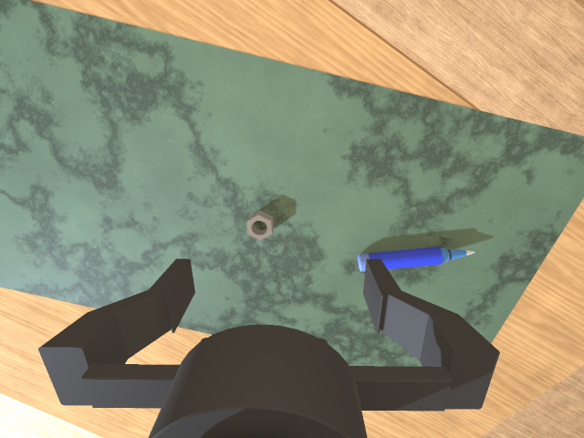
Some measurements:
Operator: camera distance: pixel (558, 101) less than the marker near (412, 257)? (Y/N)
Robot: N
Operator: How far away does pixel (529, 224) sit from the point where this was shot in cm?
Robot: 23.1 centimeters
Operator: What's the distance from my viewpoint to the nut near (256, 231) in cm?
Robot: 24.4 centimeters
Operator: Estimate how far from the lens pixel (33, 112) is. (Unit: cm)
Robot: 22.5 centimeters
